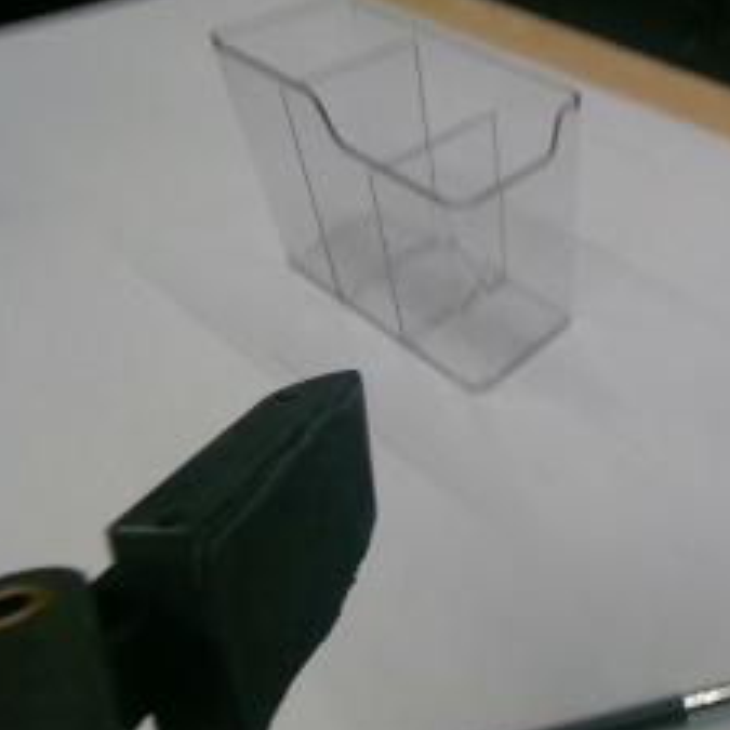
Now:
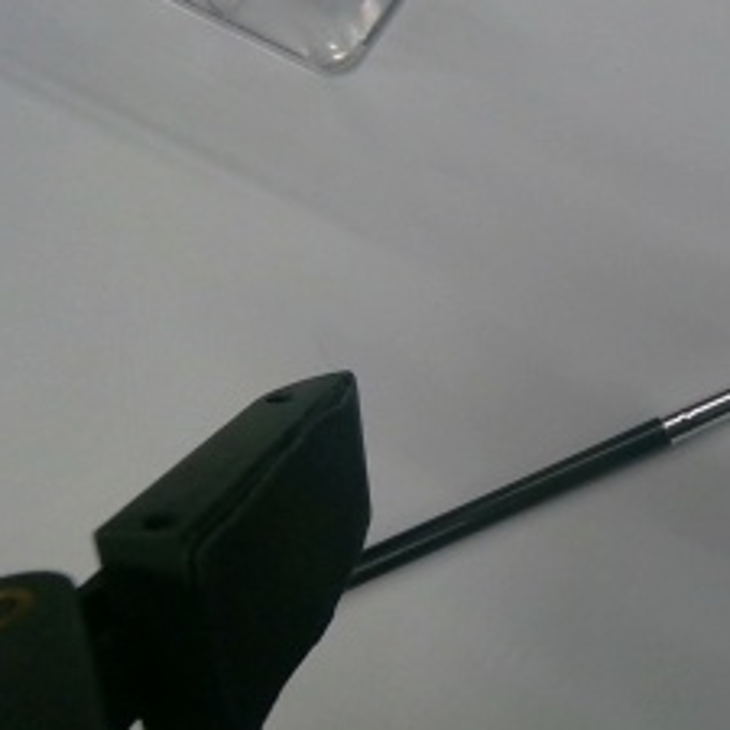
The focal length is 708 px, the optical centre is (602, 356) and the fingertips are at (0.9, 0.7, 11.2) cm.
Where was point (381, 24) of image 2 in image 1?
[515, 365]
